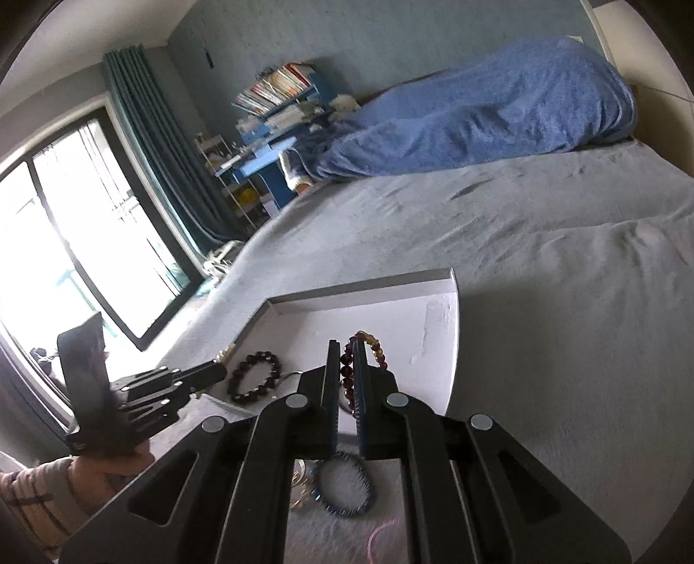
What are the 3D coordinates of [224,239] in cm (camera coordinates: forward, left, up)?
(195.5, 94.0, 35.5)

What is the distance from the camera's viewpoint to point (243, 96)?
4.739ft

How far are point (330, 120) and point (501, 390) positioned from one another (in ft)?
5.60

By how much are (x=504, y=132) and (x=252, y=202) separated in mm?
2040

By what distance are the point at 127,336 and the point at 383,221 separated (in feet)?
6.86

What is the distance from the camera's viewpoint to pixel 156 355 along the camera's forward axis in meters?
1.51

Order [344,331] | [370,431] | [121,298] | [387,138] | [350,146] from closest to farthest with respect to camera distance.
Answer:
[370,431]
[344,331]
[387,138]
[350,146]
[121,298]

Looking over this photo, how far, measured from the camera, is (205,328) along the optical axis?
50.8cm

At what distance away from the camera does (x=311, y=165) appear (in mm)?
1012

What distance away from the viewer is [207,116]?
1820 mm

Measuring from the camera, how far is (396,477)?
0.16 meters

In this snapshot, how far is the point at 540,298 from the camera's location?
227mm

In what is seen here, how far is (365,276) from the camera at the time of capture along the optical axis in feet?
1.38

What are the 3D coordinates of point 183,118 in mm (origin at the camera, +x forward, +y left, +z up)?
(1705, 1412, 1469)

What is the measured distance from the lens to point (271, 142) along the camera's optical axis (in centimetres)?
140.7

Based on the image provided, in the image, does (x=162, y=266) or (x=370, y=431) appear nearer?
(x=370, y=431)

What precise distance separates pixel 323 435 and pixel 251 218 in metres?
2.35

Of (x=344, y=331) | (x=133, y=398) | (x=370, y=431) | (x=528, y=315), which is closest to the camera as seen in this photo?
(x=370, y=431)

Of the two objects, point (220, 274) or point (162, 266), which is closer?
point (220, 274)

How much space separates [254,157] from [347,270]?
1480 millimetres

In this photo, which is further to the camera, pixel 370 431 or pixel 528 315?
pixel 528 315

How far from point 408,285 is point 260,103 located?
71.23 inches

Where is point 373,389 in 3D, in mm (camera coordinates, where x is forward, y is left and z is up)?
(83, -10, -35)
